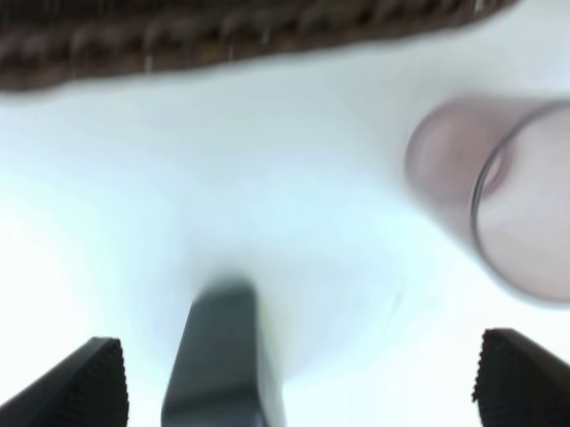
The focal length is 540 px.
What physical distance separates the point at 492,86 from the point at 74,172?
0.194m

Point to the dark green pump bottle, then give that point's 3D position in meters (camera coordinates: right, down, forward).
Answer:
(223, 357), at (-0.024, 0.050, 0.194)

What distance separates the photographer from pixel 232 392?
17.1cm

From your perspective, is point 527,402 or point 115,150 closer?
point 527,402

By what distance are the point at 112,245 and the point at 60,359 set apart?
69 millimetres

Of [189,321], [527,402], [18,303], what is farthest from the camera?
[18,303]

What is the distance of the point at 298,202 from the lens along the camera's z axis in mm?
257

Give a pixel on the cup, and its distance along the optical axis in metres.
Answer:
[500,195], 0.259 metres

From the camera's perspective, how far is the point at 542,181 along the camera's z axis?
257 millimetres

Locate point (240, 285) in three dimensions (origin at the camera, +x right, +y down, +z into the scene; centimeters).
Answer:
(-2.5, 3.4, 26.9)

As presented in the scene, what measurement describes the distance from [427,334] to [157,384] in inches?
5.61

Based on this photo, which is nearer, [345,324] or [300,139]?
[300,139]

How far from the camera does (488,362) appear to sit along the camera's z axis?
0.386 ft

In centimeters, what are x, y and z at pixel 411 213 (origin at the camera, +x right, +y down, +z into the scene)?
(5.9, -0.2, 26.1)

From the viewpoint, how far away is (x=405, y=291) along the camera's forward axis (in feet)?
0.895

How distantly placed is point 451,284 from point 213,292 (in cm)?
11.9

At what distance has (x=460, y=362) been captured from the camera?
0.285 m

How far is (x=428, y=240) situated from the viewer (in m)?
0.265

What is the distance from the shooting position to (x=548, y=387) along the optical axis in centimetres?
9.4
